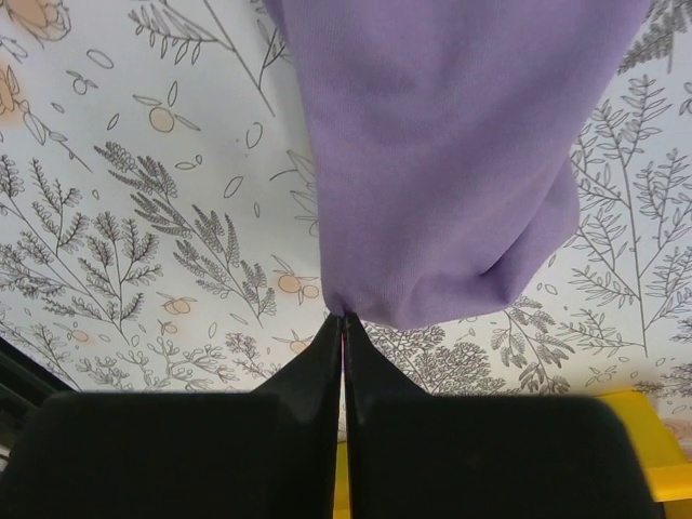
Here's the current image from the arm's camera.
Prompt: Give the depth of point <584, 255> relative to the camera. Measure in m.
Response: 0.186 m

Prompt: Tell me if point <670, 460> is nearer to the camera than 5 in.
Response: no

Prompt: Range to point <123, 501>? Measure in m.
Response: 0.029 m

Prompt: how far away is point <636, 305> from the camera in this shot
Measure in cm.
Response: 20.4 cm

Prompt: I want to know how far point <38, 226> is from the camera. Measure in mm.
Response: 187 mm

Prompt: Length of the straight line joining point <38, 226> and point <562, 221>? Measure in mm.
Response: 224 mm

